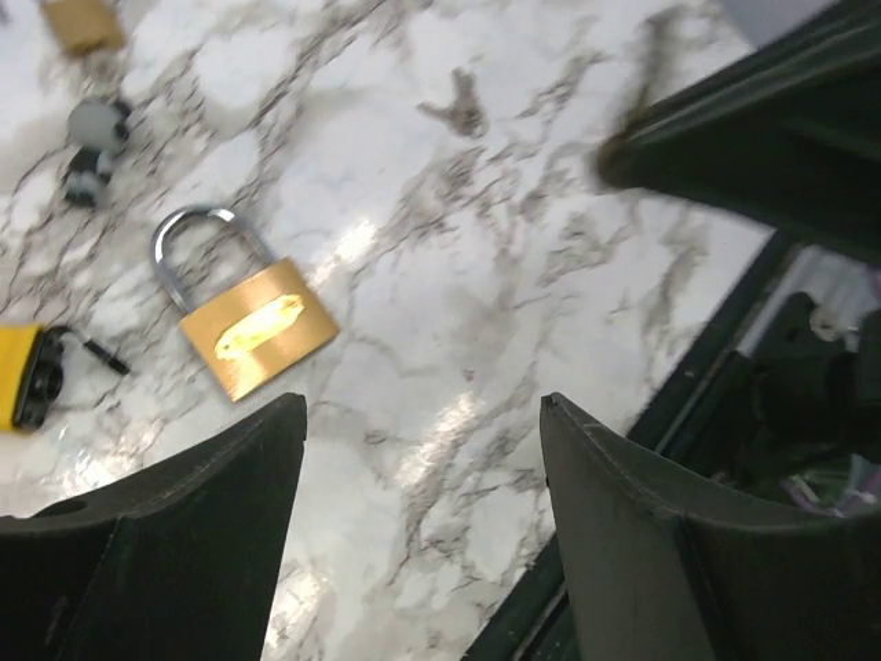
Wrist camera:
- Should you shift left or right to be lined up with the rectangular brass padlock near [84, 26]?
- Left
- Would the hand remain short of the rectangular brass padlock near [84, 26] following a 10 cm forward move along its axis? (Y/N)
- Y
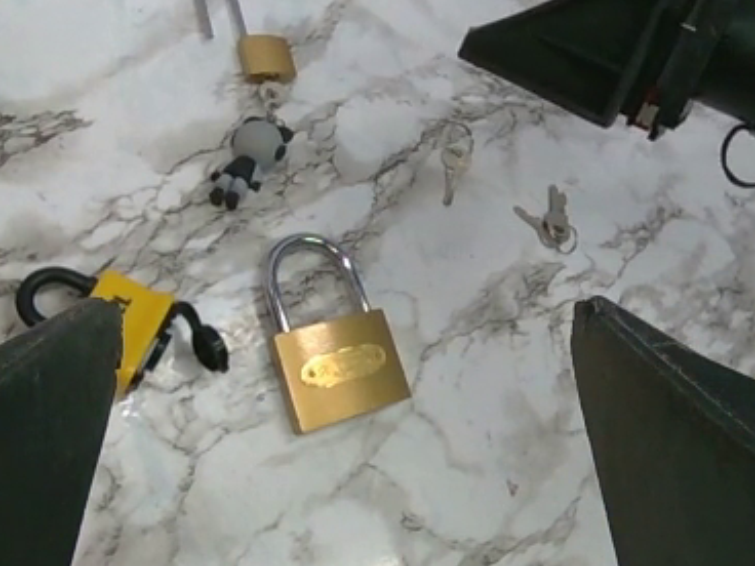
- Should you shift left or right to be lined up with the yellow OPEL padlock near [150, 312]?
- Left
- Would the hand remain short of the yellow OPEL padlock near [150, 312] following a 17 cm forward move along its axis? (Y/N)
- N
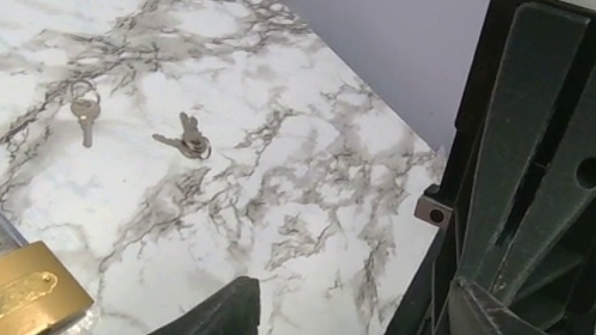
- Should you shift left or right to be lined up with the brass padlock near [7, 303]?
- Left
- Would the hand remain short of the brass padlock near [7, 303] following a 20 cm forward move along its axis? (Y/N)
- N
